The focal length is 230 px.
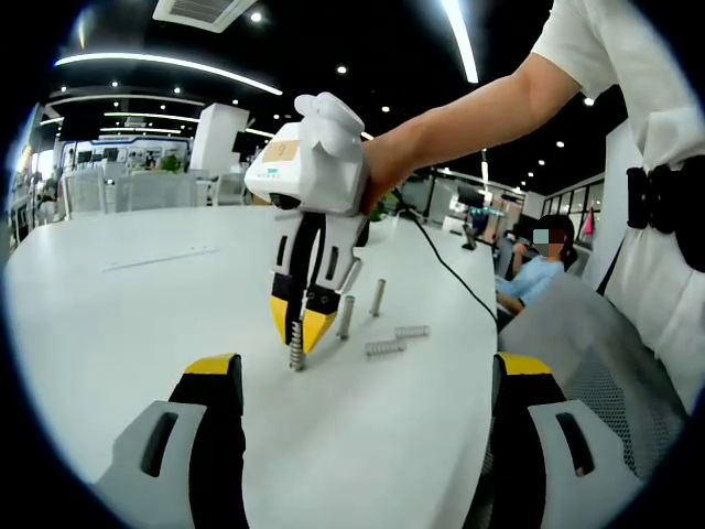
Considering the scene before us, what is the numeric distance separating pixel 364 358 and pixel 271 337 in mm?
112

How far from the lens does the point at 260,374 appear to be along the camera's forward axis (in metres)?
0.193

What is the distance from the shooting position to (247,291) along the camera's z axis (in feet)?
1.094

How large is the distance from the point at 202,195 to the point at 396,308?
9.856ft

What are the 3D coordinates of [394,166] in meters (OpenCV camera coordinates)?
(0.029, -0.079, 0.191)

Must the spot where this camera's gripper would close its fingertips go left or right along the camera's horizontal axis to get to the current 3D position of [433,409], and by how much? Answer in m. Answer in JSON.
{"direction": "right", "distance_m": 0.069}

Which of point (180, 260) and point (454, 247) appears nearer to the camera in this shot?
point (180, 260)

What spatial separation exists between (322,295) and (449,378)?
18.8 centimetres

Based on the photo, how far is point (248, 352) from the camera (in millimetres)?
216

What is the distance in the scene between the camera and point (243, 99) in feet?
13.598

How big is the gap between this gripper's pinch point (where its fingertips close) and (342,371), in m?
0.130

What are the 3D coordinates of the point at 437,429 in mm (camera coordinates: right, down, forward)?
(71, 160, 166)

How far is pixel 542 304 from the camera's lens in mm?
287

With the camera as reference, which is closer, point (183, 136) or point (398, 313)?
point (398, 313)

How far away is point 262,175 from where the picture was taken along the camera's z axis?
0.123 m

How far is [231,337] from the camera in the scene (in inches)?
8.95

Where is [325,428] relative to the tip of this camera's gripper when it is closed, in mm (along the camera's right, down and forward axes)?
(-34, 83, 39)

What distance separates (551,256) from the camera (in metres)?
0.828

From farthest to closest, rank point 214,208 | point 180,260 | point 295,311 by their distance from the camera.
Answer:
point 214,208 > point 180,260 > point 295,311

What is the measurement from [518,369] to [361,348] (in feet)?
0.715

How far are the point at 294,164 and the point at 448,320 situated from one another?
0.366 m

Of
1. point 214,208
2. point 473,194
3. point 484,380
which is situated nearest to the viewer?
point 484,380

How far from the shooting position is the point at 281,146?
0.403 feet

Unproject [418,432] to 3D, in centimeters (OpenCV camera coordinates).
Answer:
(5.0, 15.7, 16.2)

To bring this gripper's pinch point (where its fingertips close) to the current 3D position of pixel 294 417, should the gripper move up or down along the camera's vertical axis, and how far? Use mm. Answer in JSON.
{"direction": "down", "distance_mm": 76}

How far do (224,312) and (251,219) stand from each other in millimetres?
625

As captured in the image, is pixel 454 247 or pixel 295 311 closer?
pixel 295 311
